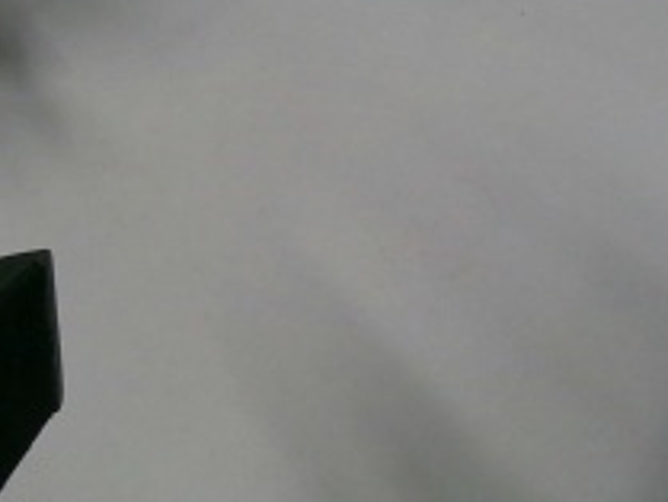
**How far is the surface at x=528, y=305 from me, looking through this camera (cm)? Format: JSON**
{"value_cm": 20.1}

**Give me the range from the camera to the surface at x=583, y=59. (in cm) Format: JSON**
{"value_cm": 24.4}

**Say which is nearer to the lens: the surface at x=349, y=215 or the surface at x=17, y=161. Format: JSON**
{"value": "surface at x=349, y=215"}

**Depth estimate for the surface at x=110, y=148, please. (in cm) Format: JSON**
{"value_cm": 27.8}

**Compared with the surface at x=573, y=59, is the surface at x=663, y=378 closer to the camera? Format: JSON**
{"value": true}

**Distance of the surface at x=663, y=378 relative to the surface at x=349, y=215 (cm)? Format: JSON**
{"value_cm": 10.4}

